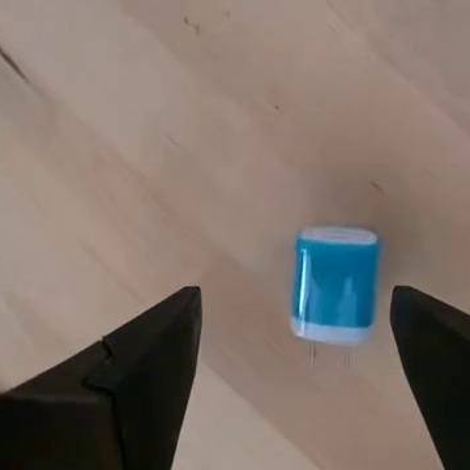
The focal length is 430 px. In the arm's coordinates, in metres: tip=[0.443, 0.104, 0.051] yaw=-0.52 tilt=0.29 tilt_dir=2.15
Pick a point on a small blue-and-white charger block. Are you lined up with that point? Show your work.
Small blue-and-white charger block: at (337, 285)
Where the gripper would land: (317, 271)
Gap right in the picture ≈ 0.006 m
Gap up in the picture ≈ -0.005 m
Picture right, in the arm's axes = (cos(yaw), sin(yaw)) = (cos(-0.52), sin(-0.52)) = (0.868, -0.497)
Picture up, in the arm's axes = (-sin(yaw), cos(yaw)) = (0.497, 0.868)
Move = gap right × picture right + gap up × picture up = 0.006 × (0.868, -0.497) + (-0.005) × (0.497, 0.868) = (0.003, -0.007) m
Goal = tip + move = (0.443, 0.104) + (0.003, -0.007) = (0.446, 0.097) m
Length of the move = √(0.003² + (-0.007)²) = 0.008 m
Lined up (within 0.02 m)? 0.008 < 0.02, so yes
